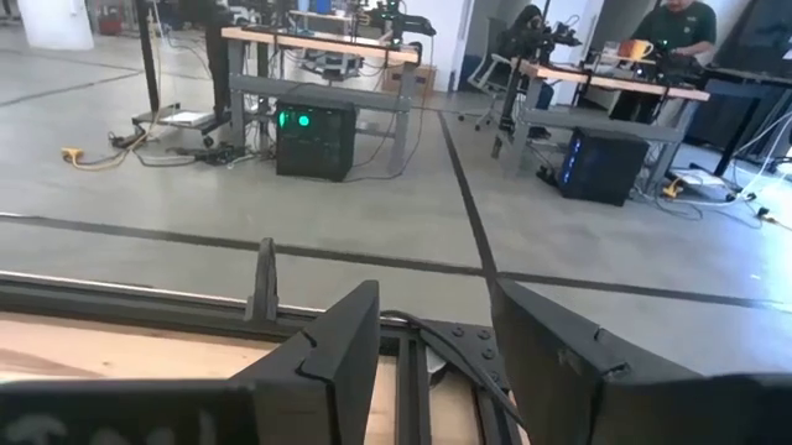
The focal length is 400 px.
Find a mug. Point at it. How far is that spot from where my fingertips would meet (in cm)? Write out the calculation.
Where the fingertips would meet: pixel (436, 292), depth: about 10.9 cm
Mug: pixel (636, 48), depth: about 288.0 cm
Forward = object depth - fingertip depth = 288.0 - 10.9 = 277.1 cm
Right of the fingertips: about 172.3 cm
Down from the fingertips: about -128.8 cm
Straight-line distance = sqrt(forward^2 + right^2 + down^2) = sqrt(277.1^2 + 172.3^2 + (-128.8)^2) = 350.8 cm
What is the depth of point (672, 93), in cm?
276.2
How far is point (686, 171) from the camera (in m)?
3.46
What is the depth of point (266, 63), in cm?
283.8
